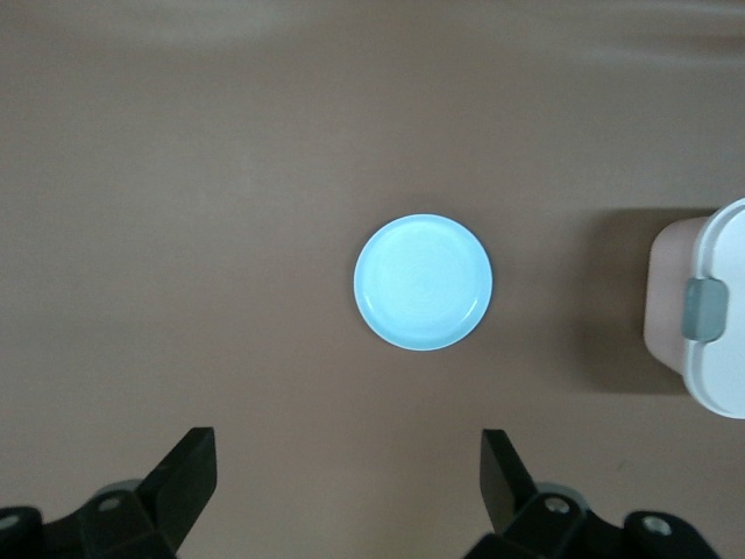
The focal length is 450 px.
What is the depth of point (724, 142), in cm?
59.1
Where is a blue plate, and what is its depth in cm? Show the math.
Location: (421, 281)
Edge pixels: (354, 282), (492, 282)
Size in pixels = 492 - 354 = 138 px
Physical size: about 18.9 cm
Distance from the camera = focal length * physical size / size in pixels = 450 * 18.9 / 138 = 61.6 cm
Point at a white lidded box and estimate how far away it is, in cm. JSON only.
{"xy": [710, 308], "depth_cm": 46.2}
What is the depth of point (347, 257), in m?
0.634
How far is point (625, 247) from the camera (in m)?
0.614
